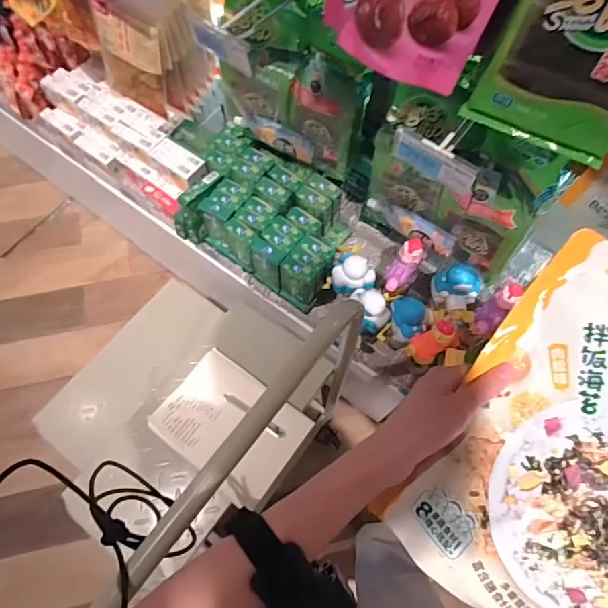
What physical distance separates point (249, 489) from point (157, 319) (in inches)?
23.06

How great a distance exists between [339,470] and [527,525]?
13.8 centimetres

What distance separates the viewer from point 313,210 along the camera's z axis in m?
0.92

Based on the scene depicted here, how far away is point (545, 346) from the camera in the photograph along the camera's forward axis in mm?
334

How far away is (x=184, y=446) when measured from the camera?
802 millimetres

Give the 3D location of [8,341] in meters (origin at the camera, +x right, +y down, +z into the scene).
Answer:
(-0.973, 0.123, 1.463)

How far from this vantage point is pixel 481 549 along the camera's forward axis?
322 millimetres

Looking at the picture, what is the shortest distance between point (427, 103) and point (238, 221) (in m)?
0.45

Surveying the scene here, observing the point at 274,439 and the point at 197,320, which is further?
the point at 197,320

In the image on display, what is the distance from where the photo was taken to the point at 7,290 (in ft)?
4.94

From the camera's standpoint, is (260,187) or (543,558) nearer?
(543,558)

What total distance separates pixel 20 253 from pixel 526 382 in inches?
68.69

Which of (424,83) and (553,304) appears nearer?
(553,304)

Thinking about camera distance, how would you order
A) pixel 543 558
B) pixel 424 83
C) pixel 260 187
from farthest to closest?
1. pixel 260 187
2. pixel 424 83
3. pixel 543 558

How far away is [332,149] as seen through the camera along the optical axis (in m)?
0.86

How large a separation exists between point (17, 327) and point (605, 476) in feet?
5.43

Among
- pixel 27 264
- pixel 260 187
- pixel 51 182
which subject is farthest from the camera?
pixel 51 182

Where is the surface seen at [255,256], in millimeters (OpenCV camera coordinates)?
(-103, -100, 942)

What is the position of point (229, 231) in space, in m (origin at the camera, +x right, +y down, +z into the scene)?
(-0.157, -0.152, 0.935)

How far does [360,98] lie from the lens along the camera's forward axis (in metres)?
0.74

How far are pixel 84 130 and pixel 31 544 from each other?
117.4cm

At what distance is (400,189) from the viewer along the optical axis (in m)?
0.77

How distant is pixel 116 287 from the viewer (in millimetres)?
1540
